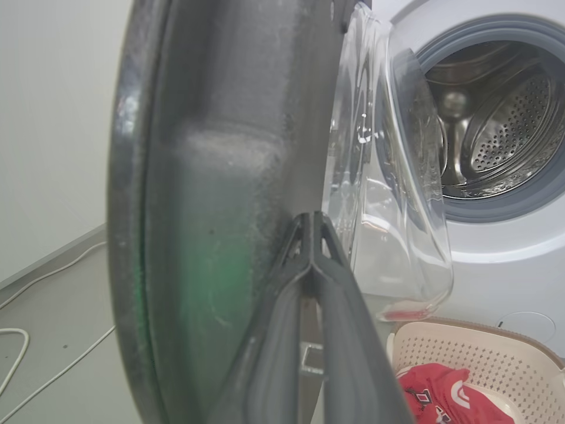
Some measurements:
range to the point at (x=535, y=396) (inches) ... 17.9
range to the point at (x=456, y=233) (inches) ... 20.9
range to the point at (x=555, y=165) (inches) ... 16.9
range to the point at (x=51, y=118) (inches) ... 31.4
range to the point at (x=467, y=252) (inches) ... 21.2
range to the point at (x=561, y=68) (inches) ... 14.3
